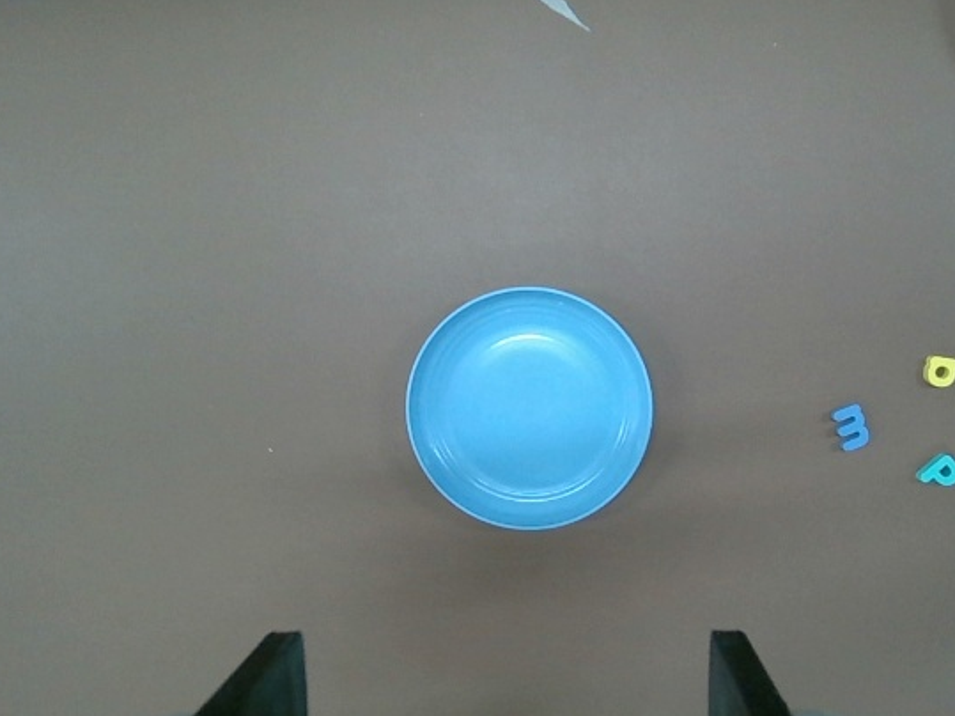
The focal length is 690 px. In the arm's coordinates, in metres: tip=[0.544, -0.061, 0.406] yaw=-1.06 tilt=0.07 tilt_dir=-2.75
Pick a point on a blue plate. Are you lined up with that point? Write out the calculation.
Blue plate: at (530, 401)
Spot straight below the gripper: (544, 384)
Error right in the picture: about -0.012 m
Error up in the picture: about -0.014 m
Picture right, in the arm's axes = (cos(yaw), sin(yaw)) = (cos(-1.06), sin(-1.06)) = (0.489, -0.872)
Picture up, in the arm's axes = (-sin(yaw), cos(yaw)) = (0.872, 0.489)
Move = error right * picture right + error up * picture up = -0.012 * (0.489, -0.872) + (-0.014) * (0.872, 0.489) = (-0.018, 0.004) m
New position = tip + move = (0.544, -0.061) + (-0.018, 0.004) = (0.526, -0.057) m
Length of the move = sqrt((-0.018)^2 + 0.004^2) = 0.018 m
Lined up (within 0.02 m)? 0.018 < 0.02, so yes
